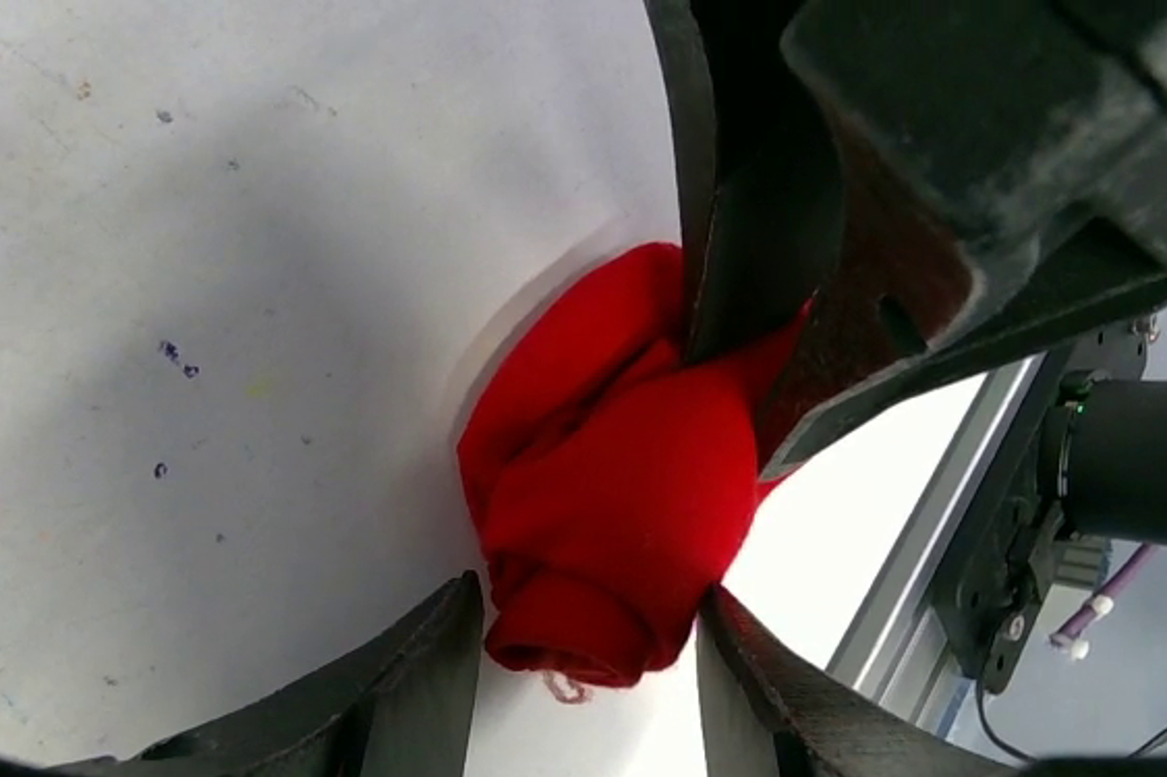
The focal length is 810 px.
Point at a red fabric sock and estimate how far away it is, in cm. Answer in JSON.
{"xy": [606, 454], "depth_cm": 13.7}
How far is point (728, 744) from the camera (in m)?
0.10
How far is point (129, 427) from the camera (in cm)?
11.3
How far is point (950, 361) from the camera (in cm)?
14.1
